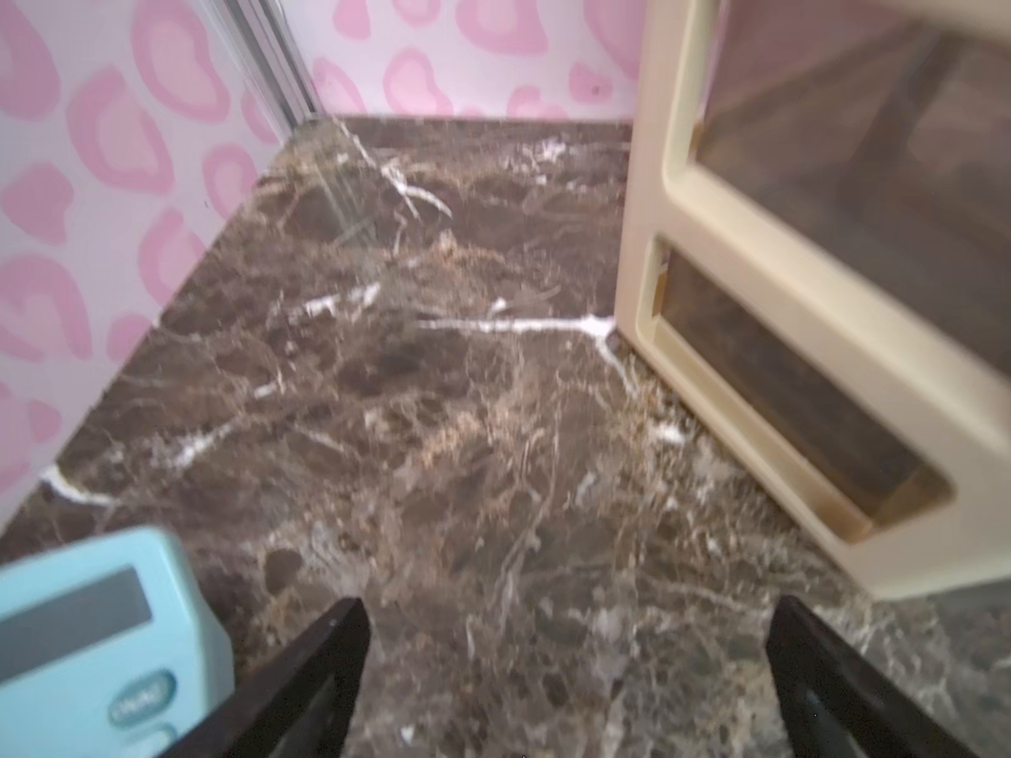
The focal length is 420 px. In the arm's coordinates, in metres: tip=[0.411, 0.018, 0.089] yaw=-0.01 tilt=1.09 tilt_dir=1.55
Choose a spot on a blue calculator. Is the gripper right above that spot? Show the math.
Blue calculator: at (98, 638)
Spot straight below the gripper: (560, 652)
Error right in the image ~ -0.147 m
Error up in the image ~ 0.001 m
Image right, in the arm's axes = (cos(yaw), sin(yaw)) = (cos(-0.01), sin(-0.01)) = (1.000, -0.010)
Image up, in the arm's axes = (-sin(yaw), cos(yaw)) = (0.010, 1.000)
Move = error right * image right + error up * image up = -0.147 * (1.000, -0.010) + 0.001 * (0.010, 1.000) = (-0.147, 0.002) m
Target = tip + move = (0.411, 0.018) + (-0.147, 0.002) = (0.264, 0.020) m
Length of the move = sqrt((-0.147)**2 + 0.002**2) = 0.147 m
Lined up (within 0.02 m)? 0.147 >= 0.02, so no
